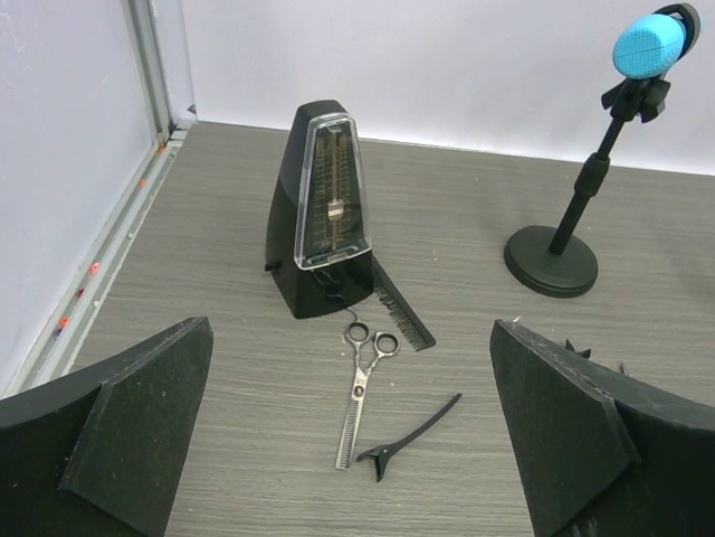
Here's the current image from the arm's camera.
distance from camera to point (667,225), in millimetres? 663 millimetres
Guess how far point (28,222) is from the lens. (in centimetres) 46.5 centimetres
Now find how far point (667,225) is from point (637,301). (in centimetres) 17.9 centimetres
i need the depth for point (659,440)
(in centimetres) 6.7 centimetres
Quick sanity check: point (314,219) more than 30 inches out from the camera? no
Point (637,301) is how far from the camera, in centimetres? 55.6 centimetres
